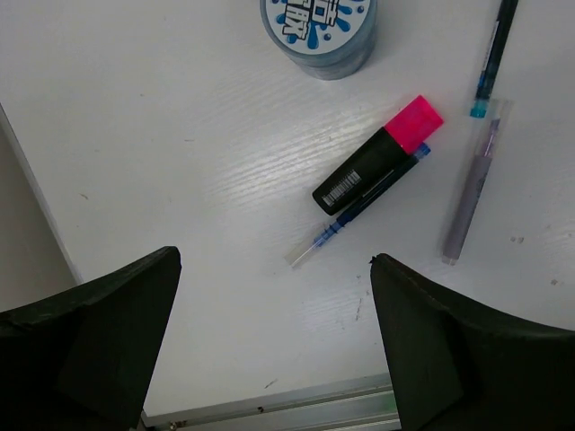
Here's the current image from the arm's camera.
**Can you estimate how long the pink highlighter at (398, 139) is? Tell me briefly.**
around 10 centimetres

